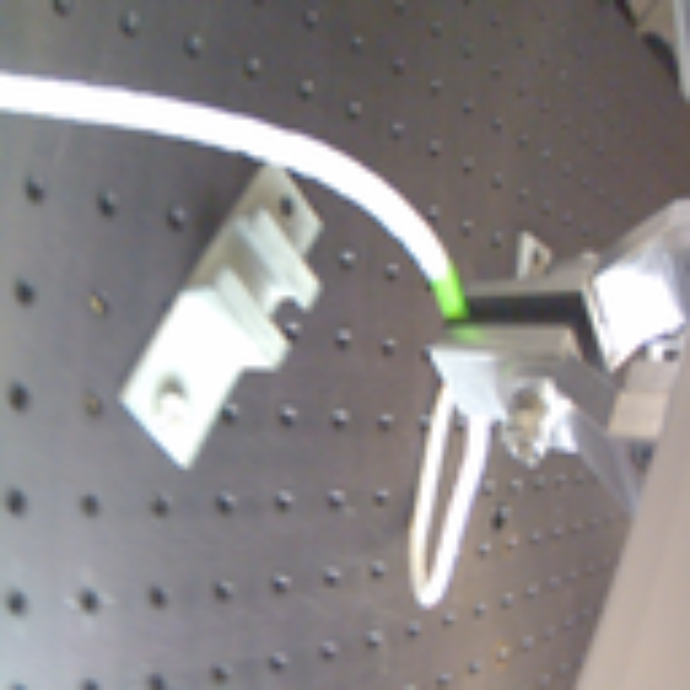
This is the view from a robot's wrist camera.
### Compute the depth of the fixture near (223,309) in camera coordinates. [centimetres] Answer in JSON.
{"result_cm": 17.2}

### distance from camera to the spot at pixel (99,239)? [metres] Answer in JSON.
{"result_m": 0.173}

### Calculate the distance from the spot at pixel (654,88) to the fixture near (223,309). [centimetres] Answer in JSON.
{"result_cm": 46.3}

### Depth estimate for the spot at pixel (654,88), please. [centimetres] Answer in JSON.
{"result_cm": 45.3}

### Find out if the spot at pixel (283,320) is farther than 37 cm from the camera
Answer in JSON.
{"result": false}

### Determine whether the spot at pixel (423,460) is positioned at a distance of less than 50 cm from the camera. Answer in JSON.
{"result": true}

